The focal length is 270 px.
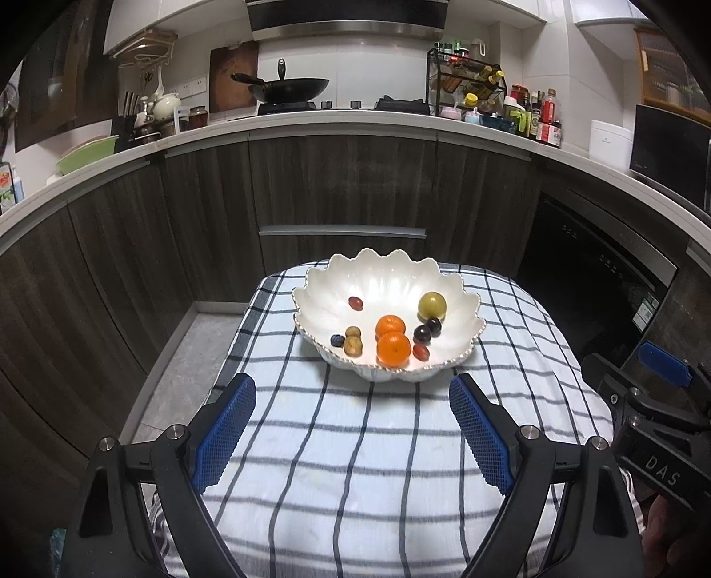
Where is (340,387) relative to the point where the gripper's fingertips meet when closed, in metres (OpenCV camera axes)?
(-0.014, 0.075, 0.213)

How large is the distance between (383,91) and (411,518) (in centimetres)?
145.6

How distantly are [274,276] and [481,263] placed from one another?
78.4 cm

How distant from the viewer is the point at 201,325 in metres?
1.113

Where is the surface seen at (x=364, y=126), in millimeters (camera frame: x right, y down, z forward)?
(37, -519, 681)

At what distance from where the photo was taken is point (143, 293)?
743 mm

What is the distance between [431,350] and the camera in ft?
1.271

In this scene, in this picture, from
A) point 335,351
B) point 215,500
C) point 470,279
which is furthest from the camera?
point 470,279

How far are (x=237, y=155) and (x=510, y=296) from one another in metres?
0.865

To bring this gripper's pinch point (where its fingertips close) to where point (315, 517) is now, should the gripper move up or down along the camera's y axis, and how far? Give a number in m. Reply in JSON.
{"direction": "down", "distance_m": 0.176}

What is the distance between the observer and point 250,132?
68.3 centimetres

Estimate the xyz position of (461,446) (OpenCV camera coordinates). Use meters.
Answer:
(0.128, 0.167, 0.270)

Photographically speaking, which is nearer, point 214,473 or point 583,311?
point 214,473

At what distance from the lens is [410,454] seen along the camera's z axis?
26.7 centimetres

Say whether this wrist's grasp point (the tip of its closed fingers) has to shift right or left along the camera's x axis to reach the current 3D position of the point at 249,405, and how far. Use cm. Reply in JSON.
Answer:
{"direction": "left", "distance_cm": 4.2}

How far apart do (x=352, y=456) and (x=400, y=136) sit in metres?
0.805

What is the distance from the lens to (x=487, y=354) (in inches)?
15.15

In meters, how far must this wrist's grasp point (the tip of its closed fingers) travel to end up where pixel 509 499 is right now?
0.094

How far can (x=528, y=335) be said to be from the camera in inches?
15.89

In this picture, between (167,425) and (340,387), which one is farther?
(167,425)

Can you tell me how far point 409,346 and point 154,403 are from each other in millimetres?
961

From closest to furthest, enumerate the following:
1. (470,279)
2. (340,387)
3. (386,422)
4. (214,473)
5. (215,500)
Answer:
1. (214,473)
2. (215,500)
3. (386,422)
4. (340,387)
5. (470,279)

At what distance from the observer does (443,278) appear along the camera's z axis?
459 millimetres

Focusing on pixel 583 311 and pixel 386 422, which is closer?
pixel 386 422

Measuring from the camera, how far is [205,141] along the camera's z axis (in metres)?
0.685

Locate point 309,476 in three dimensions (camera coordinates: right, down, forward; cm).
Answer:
(-4.4, 18.2, 24.5)

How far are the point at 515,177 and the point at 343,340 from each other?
2.714 feet
